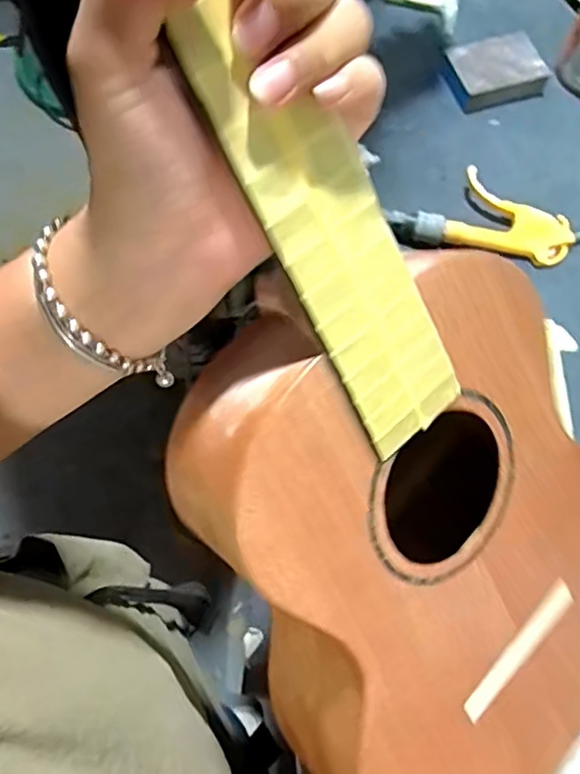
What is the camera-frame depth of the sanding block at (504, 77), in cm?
67.7
